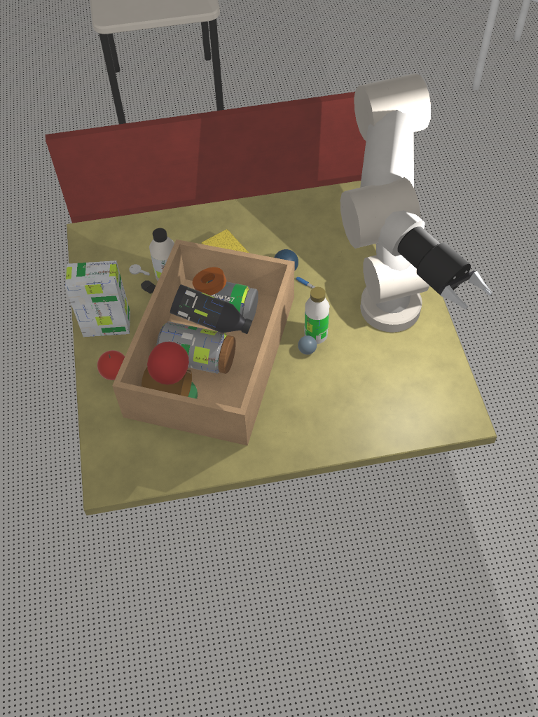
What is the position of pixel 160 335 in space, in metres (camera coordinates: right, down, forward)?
(-0.220, -0.047, 1.633)

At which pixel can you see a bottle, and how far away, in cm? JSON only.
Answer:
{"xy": [208, 311], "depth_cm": 160.3}

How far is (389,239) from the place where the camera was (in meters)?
1.336

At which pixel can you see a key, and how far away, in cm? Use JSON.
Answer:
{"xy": [137, 269], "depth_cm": 183.5}

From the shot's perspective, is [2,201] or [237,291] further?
[2,201]

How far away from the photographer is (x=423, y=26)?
346.4 centimetres

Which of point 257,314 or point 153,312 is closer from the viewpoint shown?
point 153,312

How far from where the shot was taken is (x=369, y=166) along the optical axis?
54.42 inches

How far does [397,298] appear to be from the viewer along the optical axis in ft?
5.434

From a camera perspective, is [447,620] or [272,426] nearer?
[272,426]

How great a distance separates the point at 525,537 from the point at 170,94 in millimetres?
2169

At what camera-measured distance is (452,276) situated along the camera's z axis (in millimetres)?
1286

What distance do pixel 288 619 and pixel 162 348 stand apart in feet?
3.006

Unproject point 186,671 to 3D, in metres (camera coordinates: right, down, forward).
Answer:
(-0.205, 0.778, 2.011)

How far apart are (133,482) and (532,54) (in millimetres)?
2692

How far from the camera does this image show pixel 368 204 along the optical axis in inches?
52.31

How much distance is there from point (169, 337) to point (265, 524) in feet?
2.620

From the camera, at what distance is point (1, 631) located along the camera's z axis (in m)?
2.076

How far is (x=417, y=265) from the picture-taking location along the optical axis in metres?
1.328
